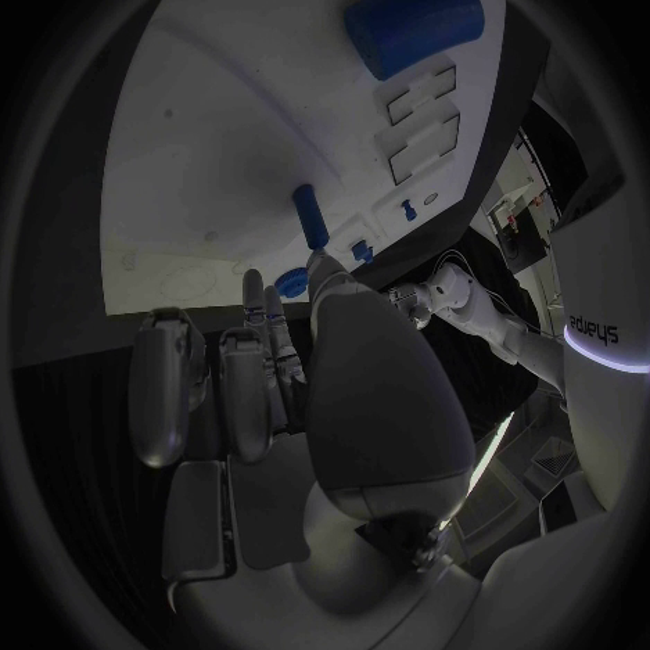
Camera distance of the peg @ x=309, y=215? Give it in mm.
~114 millimetres
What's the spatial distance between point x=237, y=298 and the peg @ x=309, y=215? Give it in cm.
~18.2 centimetres
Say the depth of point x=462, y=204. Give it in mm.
~289 millimetres
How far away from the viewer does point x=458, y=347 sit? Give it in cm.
~116.9 centimetres
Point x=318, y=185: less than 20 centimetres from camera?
Yes
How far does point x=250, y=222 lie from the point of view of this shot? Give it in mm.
~121 millimetres
